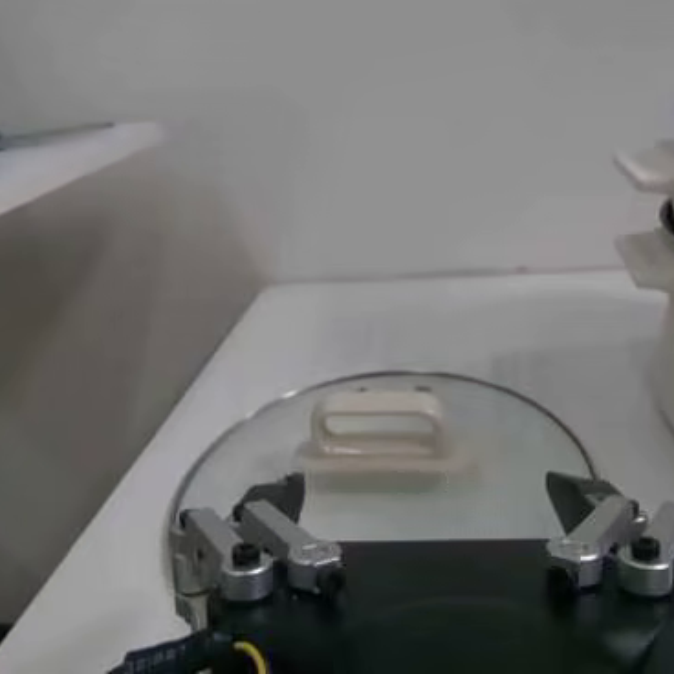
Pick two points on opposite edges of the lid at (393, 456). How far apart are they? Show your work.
Actual size: about 28.2 cm
Endpoints: (204, 456), (587, 456)
Size in the image = 587 - 204 = 383 px
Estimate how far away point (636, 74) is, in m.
0.62
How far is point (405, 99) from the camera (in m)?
0.66
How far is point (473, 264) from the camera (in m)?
0.73
